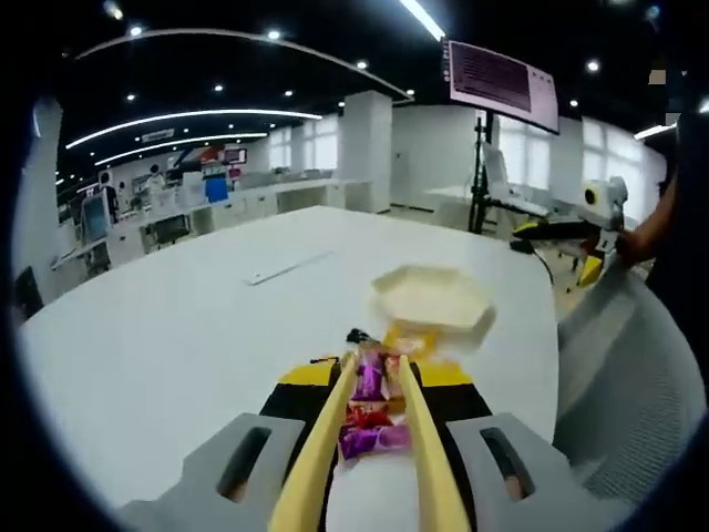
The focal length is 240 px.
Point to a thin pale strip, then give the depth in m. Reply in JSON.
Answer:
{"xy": [287, 265], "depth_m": 0.559}

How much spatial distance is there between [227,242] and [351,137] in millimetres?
4235

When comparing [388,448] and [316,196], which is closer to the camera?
[388,448]

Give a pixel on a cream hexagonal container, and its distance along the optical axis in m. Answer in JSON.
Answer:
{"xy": [433, 298], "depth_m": 0.426}

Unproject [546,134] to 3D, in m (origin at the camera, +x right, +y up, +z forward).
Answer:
(3.394, 2.491, 3.103)

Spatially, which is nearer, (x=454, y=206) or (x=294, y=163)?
(x=454, y=206)

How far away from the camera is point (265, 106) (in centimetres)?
424.9

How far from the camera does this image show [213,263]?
56.6 centimetres

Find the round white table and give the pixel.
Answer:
(166,323)

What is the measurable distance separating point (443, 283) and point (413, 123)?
497.9 centimetres

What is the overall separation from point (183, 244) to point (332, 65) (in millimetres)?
3849

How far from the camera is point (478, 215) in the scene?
1.053 meters

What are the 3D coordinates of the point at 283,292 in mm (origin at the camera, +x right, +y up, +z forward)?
(-180, -59, 444)

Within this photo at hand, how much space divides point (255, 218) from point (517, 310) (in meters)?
2.492

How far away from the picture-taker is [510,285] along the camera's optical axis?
0.478m

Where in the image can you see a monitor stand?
(478,191)

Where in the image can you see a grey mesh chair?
[638, 378]

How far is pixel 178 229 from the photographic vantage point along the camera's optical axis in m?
2.260

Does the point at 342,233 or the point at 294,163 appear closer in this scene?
the point at 342,233

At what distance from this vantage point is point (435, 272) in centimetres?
48.3

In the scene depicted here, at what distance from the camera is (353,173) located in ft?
14.579

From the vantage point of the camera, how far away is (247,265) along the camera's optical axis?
0.555m
